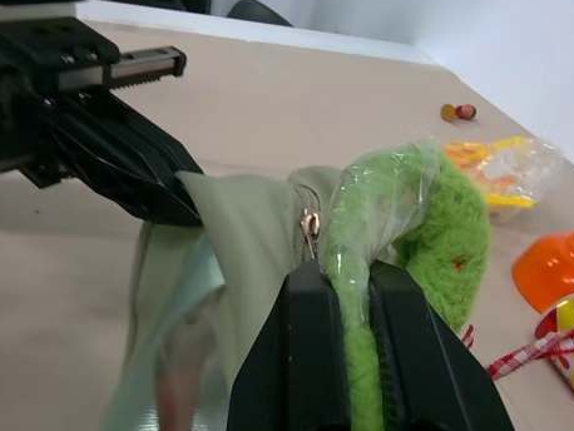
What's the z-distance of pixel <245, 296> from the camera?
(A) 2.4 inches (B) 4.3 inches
(B)
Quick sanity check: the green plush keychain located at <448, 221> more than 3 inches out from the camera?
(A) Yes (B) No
(A)
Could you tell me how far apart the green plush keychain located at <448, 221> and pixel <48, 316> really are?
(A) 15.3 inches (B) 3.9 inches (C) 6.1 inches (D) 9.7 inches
(D)
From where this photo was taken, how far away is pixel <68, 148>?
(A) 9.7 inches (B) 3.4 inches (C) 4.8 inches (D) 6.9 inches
(D)
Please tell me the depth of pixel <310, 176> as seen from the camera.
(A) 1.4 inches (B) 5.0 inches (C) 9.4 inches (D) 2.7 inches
(B)
